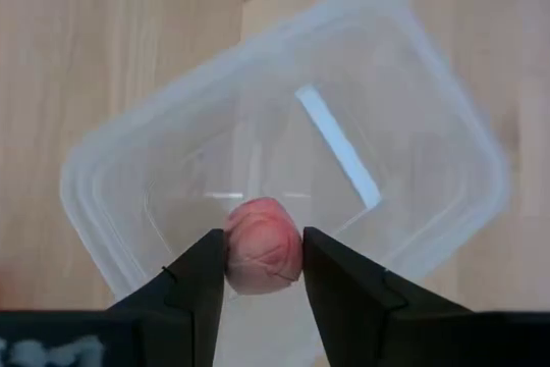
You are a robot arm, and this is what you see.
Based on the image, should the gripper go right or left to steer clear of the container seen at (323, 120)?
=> left
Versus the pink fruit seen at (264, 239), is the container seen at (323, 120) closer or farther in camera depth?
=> farther
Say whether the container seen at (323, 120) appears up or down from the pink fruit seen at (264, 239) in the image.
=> up
